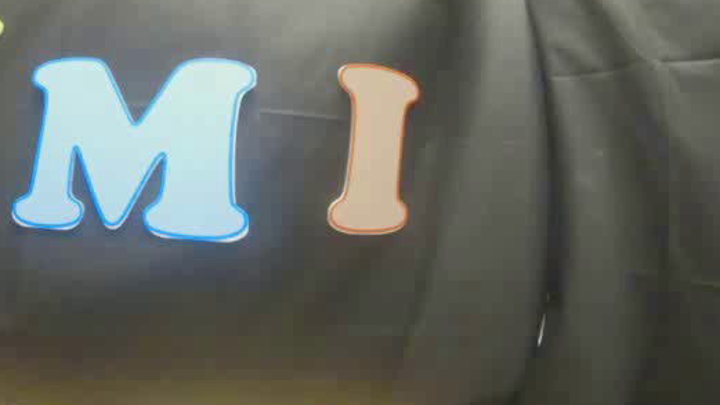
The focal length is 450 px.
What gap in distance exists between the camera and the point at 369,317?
0.750 m

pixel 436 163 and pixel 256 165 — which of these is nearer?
pixel 256 165

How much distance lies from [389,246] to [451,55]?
458 mm

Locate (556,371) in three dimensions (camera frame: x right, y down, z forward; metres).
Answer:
(0.416, 0.345, 0.759)

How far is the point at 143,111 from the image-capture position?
1.973 ft

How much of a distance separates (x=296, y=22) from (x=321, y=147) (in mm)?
259

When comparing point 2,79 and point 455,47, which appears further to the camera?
point 455,47

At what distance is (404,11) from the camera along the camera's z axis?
830 millimetres

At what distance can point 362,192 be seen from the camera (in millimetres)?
728

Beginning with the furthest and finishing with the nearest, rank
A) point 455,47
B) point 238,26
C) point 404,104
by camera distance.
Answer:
point 455,47, point 404,104, point 238,26

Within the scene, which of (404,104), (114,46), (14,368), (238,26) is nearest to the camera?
(14,368)

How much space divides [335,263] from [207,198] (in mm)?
239

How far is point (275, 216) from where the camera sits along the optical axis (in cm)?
66.9

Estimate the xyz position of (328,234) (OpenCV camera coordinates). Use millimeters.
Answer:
(-50, 57, 710)

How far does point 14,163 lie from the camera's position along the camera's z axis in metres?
0.515

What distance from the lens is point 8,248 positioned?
498 mm

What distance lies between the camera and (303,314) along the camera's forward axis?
693mm

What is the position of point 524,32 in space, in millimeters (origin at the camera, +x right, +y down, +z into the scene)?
(424, -438, 938)

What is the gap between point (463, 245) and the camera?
806 millimetres

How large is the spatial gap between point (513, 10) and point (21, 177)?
1.098 m

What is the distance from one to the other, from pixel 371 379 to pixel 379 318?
0.133 m

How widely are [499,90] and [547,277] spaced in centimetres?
42.7

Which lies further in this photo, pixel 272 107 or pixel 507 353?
pixel 507 353
